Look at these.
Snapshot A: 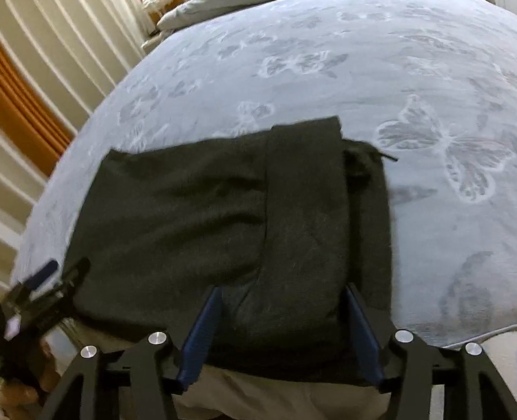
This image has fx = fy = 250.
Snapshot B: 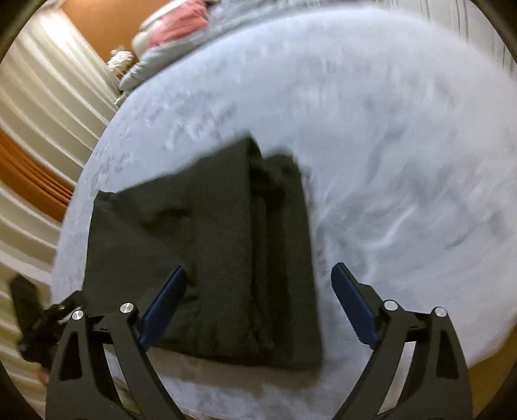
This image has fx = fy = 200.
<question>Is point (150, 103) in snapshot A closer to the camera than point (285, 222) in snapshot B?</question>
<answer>Nope.</answer>
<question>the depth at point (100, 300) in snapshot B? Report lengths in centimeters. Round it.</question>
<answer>17 centimeters.</answer>
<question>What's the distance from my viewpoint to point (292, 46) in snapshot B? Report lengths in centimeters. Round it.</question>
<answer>31 centimeters.</answer>
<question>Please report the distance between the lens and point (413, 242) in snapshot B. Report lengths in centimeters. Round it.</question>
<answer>11 centimeters.</answer>
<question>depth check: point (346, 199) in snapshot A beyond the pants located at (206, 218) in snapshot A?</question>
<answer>Nope.</answer>
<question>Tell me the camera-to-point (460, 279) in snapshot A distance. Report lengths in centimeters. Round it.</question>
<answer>12 centimeters.</answer>
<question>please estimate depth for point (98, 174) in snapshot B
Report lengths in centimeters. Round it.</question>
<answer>42 centimeters.</answer>
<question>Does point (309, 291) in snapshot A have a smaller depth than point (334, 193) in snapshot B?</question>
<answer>Yep.</answer>
